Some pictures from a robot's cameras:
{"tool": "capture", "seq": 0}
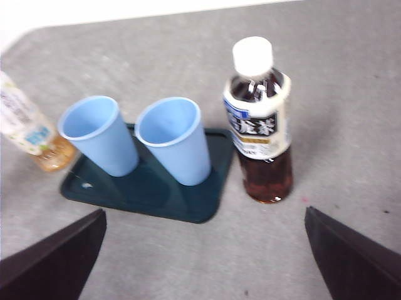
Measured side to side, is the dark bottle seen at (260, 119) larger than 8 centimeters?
no
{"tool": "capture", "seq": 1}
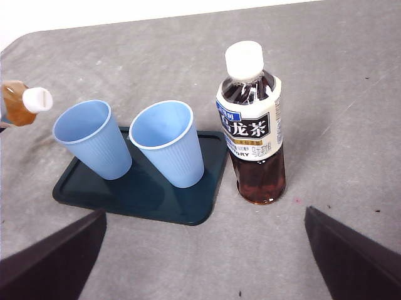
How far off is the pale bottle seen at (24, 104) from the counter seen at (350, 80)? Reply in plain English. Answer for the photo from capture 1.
The distance is about 49.3 centimeters.
